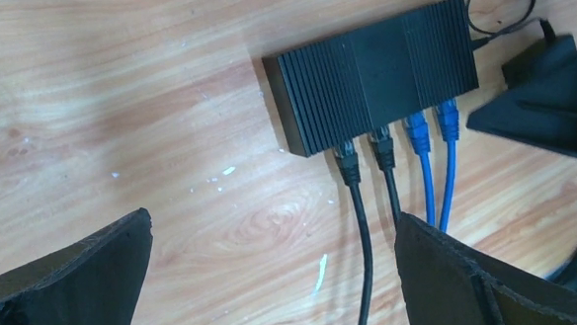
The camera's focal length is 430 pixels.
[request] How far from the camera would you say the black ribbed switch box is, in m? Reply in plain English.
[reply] Maybe 0.269m.
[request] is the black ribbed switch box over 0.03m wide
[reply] Yes.
